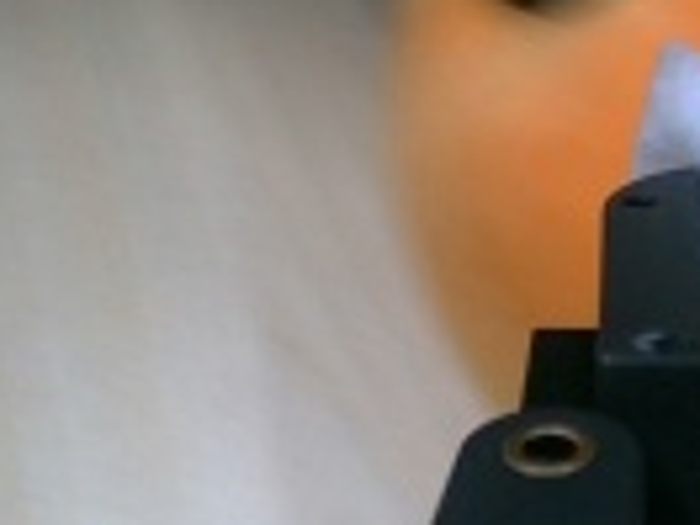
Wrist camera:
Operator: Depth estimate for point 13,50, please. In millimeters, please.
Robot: 276 mm
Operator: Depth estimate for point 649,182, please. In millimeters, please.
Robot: 96 mm
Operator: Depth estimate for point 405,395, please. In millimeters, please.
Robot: 204 mm
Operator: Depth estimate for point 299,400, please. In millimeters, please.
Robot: 209 mm
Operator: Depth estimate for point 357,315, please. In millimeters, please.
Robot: 215 mm
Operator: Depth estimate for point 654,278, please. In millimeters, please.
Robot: 81 mm
